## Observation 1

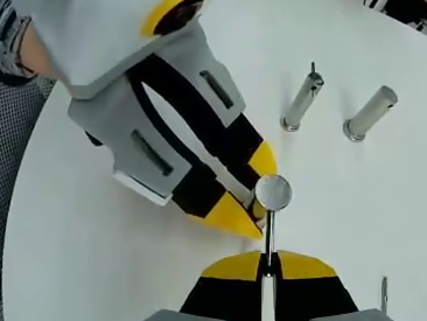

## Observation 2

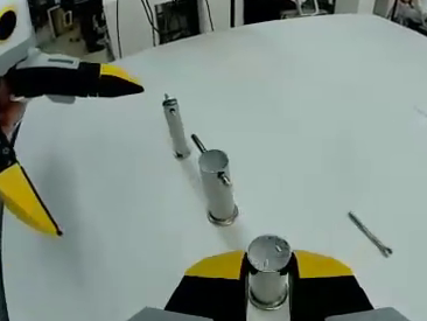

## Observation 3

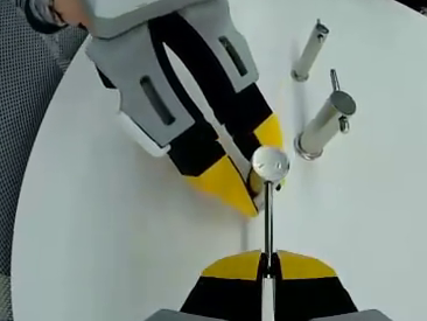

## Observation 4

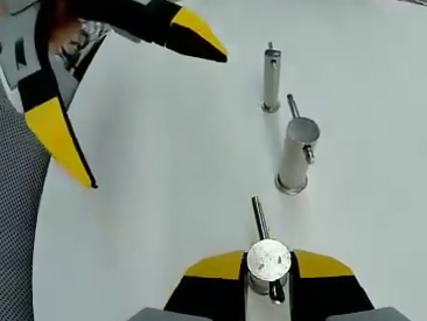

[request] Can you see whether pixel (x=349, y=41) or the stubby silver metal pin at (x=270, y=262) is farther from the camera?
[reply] My answer is pixel (x=349, y=41).
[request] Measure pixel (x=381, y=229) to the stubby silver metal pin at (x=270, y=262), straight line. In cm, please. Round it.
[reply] 11 centimeters
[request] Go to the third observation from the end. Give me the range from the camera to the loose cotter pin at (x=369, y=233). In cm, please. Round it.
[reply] Its depth is about 16 centimeters.
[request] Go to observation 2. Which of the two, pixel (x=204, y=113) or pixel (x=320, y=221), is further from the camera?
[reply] The farther one is pixel (x=204, y=113).
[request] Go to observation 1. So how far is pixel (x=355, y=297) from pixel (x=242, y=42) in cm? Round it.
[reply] My estimate is 28 centimeters.
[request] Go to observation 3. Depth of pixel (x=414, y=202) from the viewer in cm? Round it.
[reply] It's about 18 centimeters away.
